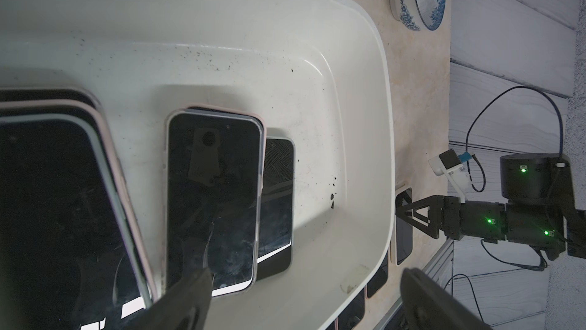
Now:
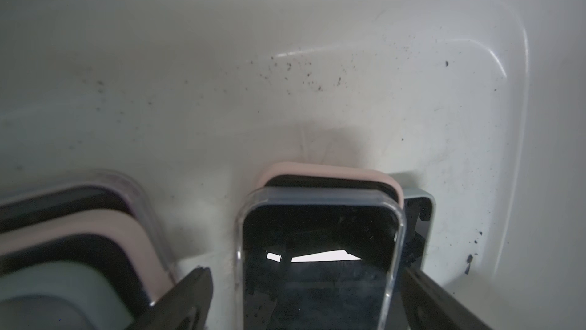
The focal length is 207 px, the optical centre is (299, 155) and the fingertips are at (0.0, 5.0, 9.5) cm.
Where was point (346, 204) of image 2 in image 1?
[230, 117]
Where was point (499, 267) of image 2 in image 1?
[347, 199]
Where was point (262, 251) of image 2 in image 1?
[181, 142]
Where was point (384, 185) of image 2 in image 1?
[255, 119]
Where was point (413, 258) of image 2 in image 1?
[286, 180]
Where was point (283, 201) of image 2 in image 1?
[193, 112]
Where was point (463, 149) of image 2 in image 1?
[311, 120]
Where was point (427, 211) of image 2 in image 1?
[290, 149]
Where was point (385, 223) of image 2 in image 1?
[253, 131]
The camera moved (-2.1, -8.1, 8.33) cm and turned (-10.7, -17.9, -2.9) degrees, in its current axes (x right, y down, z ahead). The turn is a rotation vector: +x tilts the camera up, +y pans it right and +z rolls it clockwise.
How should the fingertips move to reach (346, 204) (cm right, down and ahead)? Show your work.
In image 1: (230, 117)
Lens distortion: small
With the camera's turn undone = (230, 117) rotated by (10.7, 17.9, 2.9) degrees = (298, 76)
Shift in y = 76 - 204 = -128 px
Pixels from centre = 76 - 155 = -79 px
Depth = (focal length × move down - pixels from centre × move ahead) / shift = (207 × (-8.1) - (-79) × 8.33) / (-128) = (-1676.7 - (-658.07)) / (-128) = -1018.63 / (-128) = 8.0 cm
Right of the camera ≈ 1.8 cm
Down from the camera ≈ 1.7 cm
From the fingertips = (right, down, depth) - fingertips = (1.8, 1.7, 8.0) - (0.0, 5.0, 9.5) = (1.8, -3.3, -1.5) cm
Between the fingers? no
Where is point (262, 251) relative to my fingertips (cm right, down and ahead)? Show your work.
In image 1: (181, 142)
Lens distortion: small
With the camera's turn undone = (181, 142) rotated by (10.7, 17.9, 2.9) degrees = (255, 102)
Shift in y = 102 - 251 = -149 px
Pixels from centre = 102 - 155 = -53 px
Depth = (focal length × move down - pixels from centre × move ahead) / shift = (207 × (-8.1) - (-53) × 8.33) / (-149) = (-1676.7 - (-441.49)) / (-149) = -1235.21 / (-149) = 8.3 cm
Right of the camera ≈ -1.5 cm
Down from the camera ≈ 3.6 cm
From the fingertips = (right, down, depth) - fingertips = (-1.5, 3.6, 8.3) - (0.0, 5.0, 9.5) = (-1.5, -1.4, -1.2) cm
Between the fingers? no
